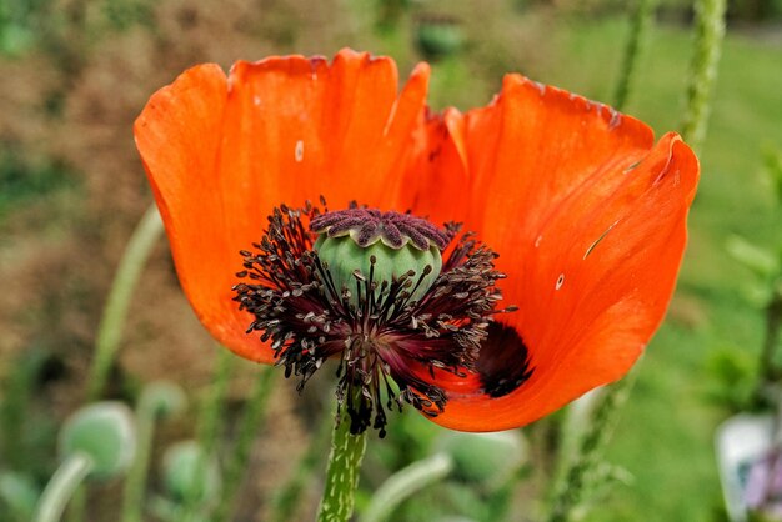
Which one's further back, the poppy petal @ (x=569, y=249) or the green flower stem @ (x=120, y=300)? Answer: green flower stem
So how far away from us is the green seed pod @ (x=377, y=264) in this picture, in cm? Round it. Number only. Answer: 31
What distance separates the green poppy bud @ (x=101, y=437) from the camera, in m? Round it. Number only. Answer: 0.51
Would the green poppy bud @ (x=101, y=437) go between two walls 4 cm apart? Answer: yes
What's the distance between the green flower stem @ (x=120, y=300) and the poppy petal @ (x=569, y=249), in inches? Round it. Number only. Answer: 8
